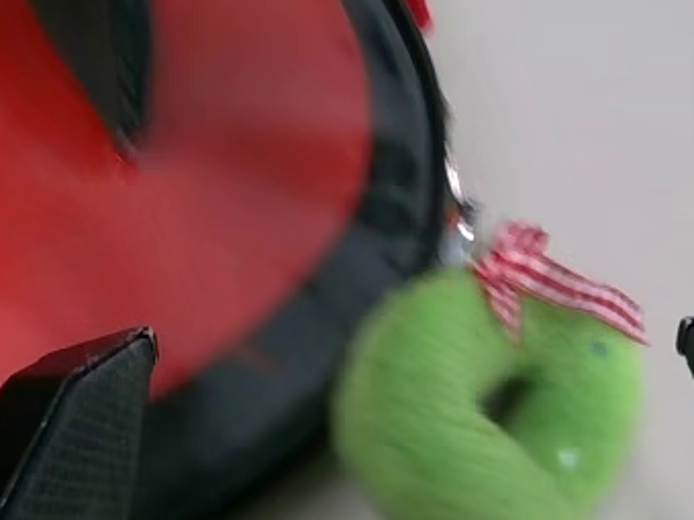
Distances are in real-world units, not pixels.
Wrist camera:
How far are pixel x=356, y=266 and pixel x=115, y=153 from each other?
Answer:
0.052 m
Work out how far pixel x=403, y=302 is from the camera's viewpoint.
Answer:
0.151 m
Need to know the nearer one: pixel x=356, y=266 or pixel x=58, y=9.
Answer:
pixel x=58, y=9
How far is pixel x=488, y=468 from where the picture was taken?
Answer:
0.135 m
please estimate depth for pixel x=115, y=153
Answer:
0.149 m
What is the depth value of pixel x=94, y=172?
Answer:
0.146 m
